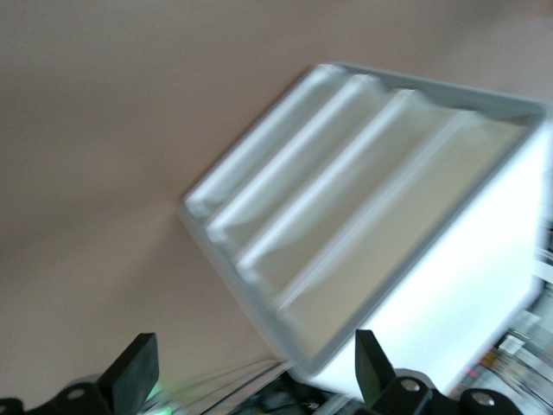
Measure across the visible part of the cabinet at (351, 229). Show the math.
Physical size ≈ 44.6 cm
Edges: (186, 198), (533, 265)
Size in the image = √((533 - 186)² + (265 - 198)²) = 353 px
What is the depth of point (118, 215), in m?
0.401
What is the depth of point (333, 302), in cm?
27.3
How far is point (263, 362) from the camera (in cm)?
71.5
